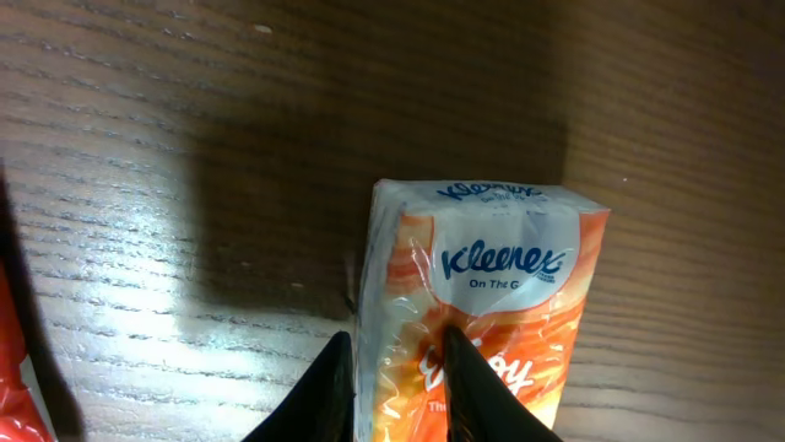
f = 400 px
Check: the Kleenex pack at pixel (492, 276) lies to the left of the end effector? No
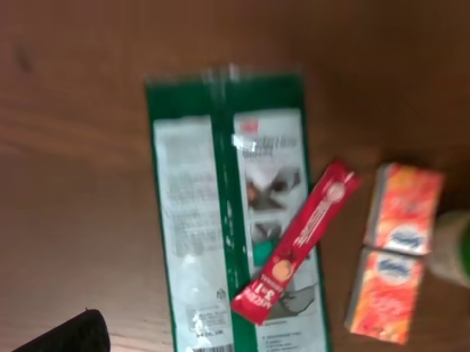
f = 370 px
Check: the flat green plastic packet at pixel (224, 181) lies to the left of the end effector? Yes
